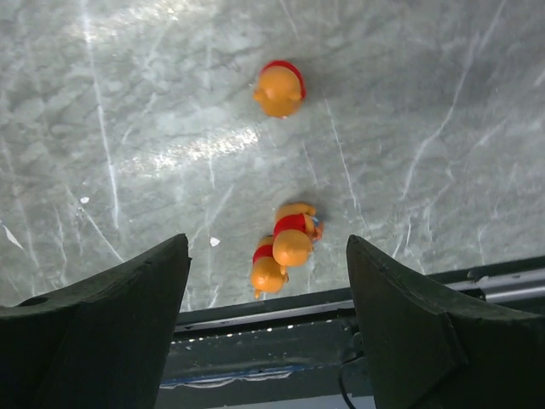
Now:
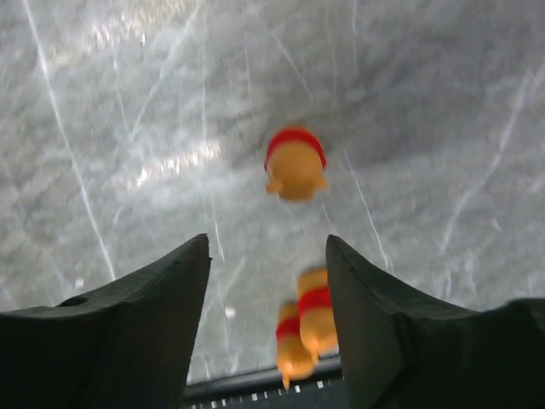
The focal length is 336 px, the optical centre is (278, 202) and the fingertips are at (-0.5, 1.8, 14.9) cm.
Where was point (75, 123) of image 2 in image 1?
[101, 45]
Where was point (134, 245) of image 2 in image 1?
[137, 166]
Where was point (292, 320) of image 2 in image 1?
[267, 247]
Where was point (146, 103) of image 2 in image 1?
[162, 33]
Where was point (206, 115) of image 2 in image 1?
[211, 48]
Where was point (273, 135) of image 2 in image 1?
[264, 65]
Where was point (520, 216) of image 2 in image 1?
[470, 167]
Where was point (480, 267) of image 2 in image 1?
[436, 215]
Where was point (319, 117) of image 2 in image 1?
[304, 58]
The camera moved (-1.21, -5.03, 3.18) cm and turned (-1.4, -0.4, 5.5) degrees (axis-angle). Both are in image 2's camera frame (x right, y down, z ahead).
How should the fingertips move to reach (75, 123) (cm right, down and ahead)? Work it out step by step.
Same point in image 1: (101, 45)
Lens distortion: small
Corrected for the turn = (101, 45) rotated by (1.4, 0.4, -5.5) degrees = (87, 53)
Disparity in y = 53 - 123 = -70 px
Pixels from centre = 53 - 202 = -149 px
Depth = (focal length · move down - pixels from centre · move ahead) / disparity = (336 · (-5.03) - (-149) · 3.18) / (-70) = (-1690.08 - (-473.82)) / (-70) = -1216.26 / (-70) = 17.4 cm
Right of the camera ≈ -10.7 cm
Down from the camera ≈ -4.2 cm
From the fingertips = (right, down, depth) - fingertips = (-10.7, -4.2, 17.4) - (-0.5, 1.8, 14.9) = (-10.2, -6.0, 2.5) cm
Between the fingers? no
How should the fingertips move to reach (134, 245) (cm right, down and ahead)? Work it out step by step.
Same point in image 1: (137, 166)
Lens distortion: small
Corrected for the turn = (137, 166) rotated by (1.4, 0.4, -5.5) degrees = (136, 171)
Disparity in y = 171 - 245 = -74 px
Pixels from centre = 171 - 202 = -31 px
Depth = (focal length · move down - pixels from centre · move ahead) / disparity = (336 · (-5.03) - (-31) · 3.18) / (-74) = (-1690.08 - (-98.58)) / (-74) = -1591.5 / (-74) = 21.5 cm
Right of the camera = (x - centre x) · depth / focal length = (134 - 278) · 21.5 / 336 = -9.2 cm
Down from the camera = (y - centre y) · depth / focal length = (245 - 202) · 21.5 / 336 = 2.8 cm
From the fingertips = (right, down, depth) - fingertips = (-9.2, 2.8, 21.5) - (-0.5, 1.8, 14.9) = (-8.7, 1.0, 6.6) cm
Between the fingers? no
